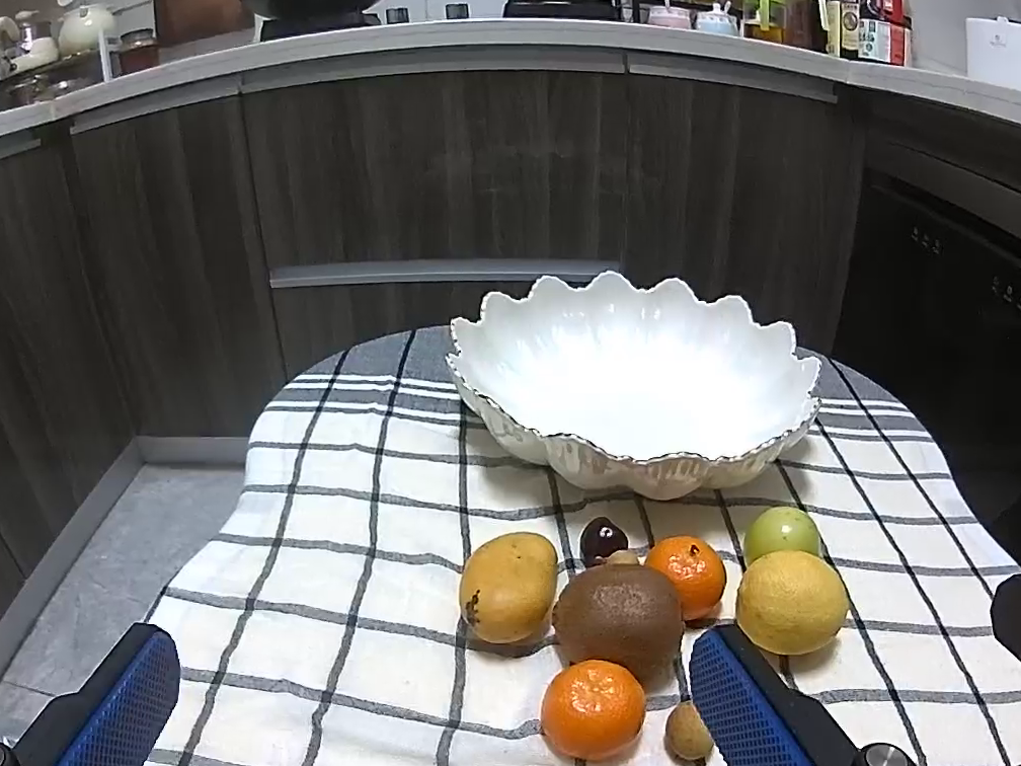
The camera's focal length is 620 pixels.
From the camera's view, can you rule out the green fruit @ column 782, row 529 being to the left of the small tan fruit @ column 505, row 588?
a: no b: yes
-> b
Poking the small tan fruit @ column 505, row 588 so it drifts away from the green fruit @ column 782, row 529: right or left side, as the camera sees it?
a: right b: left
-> a
